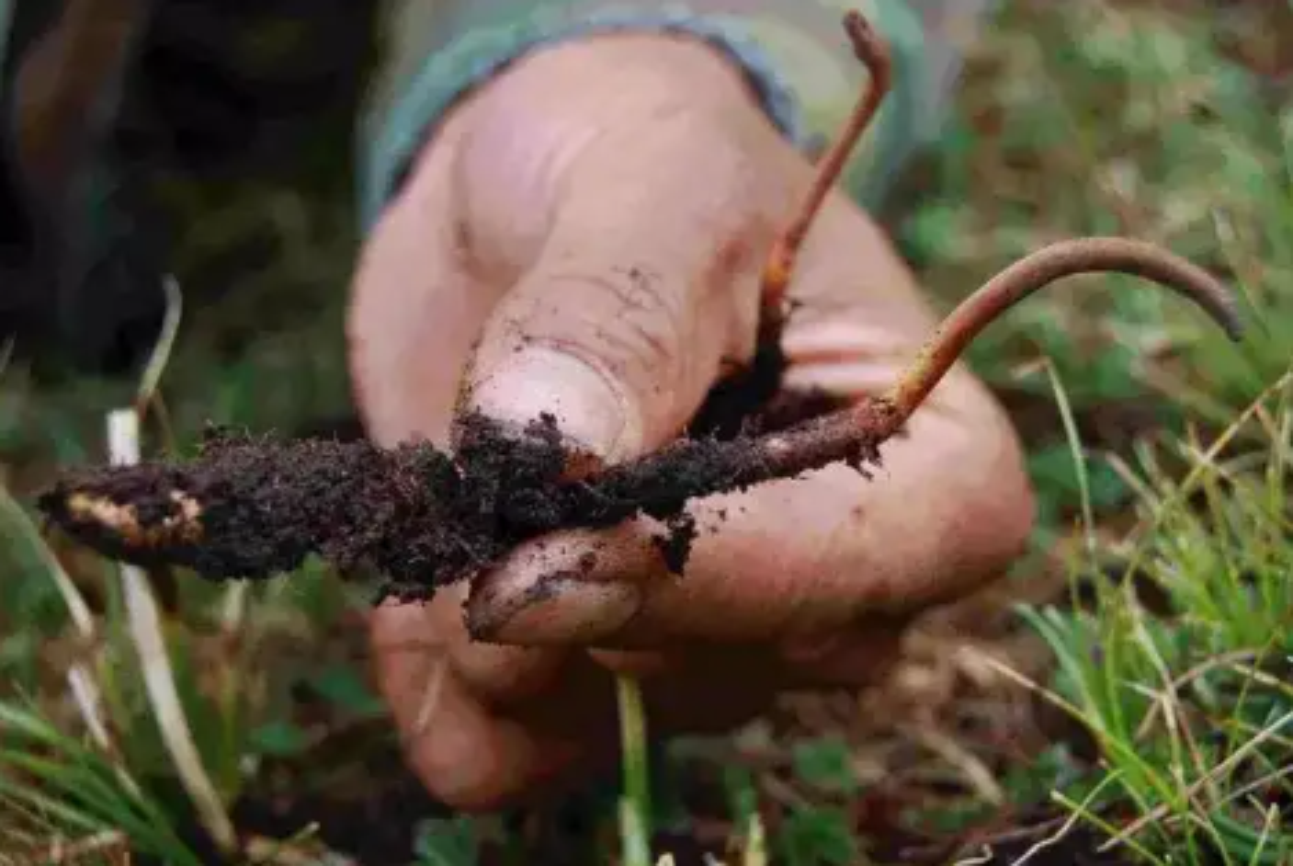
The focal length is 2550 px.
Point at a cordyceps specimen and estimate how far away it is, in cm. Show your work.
Position in the image: (536, 461)
Edges: (89, 544), (1214, 279)
Size in the image = √((1214 - 89)² + (544 - 279)²) = 1156 px
Actual size ≈ 11.4 cm
Distance = focal length × actual size / size in the image = 2550 × 11.4 / 1156 = 25.1 cm
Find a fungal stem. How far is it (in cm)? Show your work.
Position in the image: (1043, 277)
Edges: (886, 395), (1206, 271)
Size in the image = √((1206 - 886)² + (395 - 271)²) = 343 px
Actual size ≈ 3.5 cm
Distance = focal length × actual size / size in the image = 2550 × 3.5 / 343 = 26.0 cm
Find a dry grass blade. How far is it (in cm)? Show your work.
Position in the image: (164, 663)
Edges: (108, 415), (219, 845)
Size in the image = √((219 - 108)² + (845 - 415)²) = 444 px
Actual size ≈ 5.7 cm
Distance = focal length × actual size / size in the image = 2550 × 5.7 / 444 = 32.7 cm
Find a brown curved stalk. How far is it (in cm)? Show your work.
Position in the image: (911, 387)
Edges: (618, 497), (1175, 255)
Size in the image = √((1175 - 618)² + (497 - 255)²) = 607 px
Actual size ≈ 6.2 cm
Distance = focal length × actual size / size in the image = 2550 × 6.2 / 607 = 26.0 cm
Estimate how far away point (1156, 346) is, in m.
0.435
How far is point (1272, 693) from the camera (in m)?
0.318
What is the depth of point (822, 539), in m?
0.304
